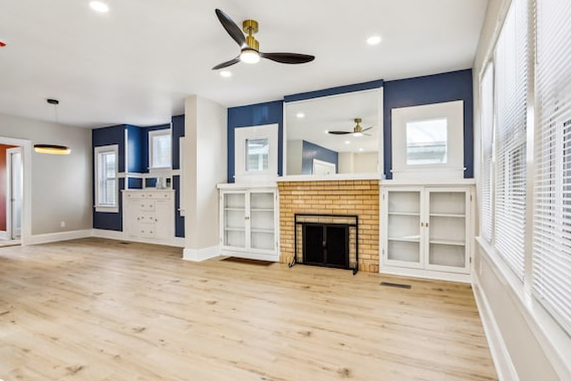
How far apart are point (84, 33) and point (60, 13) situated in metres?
0.36

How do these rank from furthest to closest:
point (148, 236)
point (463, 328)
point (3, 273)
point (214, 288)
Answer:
point (148, 236) → point (3, 273) → point (214, 288) → point (463, 328)

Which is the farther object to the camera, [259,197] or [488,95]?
[259,197]

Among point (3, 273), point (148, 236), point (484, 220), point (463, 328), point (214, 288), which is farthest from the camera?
point (148, 236)

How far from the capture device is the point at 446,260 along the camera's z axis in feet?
13.5

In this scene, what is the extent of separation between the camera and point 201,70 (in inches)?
164

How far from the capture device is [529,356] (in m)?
1.37

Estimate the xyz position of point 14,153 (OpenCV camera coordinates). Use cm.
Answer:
(-661, -89, 749)

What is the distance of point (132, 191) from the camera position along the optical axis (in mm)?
7237

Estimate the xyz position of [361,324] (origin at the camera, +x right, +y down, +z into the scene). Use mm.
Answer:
(671, 1179, 2694)

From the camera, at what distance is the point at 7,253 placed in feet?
19.2

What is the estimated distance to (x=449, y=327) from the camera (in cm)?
264

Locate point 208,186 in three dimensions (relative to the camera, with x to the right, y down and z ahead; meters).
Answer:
(-1.37, -0.06, 5.44)

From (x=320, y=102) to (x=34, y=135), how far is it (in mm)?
6455

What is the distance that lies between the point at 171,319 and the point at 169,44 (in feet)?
9.45

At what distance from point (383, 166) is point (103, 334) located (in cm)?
389

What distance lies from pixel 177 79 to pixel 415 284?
4.32 meters

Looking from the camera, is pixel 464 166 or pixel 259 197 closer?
pixel 464 166

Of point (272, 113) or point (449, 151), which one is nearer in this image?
point (449, 151)

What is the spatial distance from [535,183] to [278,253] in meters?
4.16

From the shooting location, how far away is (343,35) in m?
3.24

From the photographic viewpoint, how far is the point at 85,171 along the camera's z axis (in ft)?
26.0

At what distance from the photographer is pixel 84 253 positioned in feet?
19.2
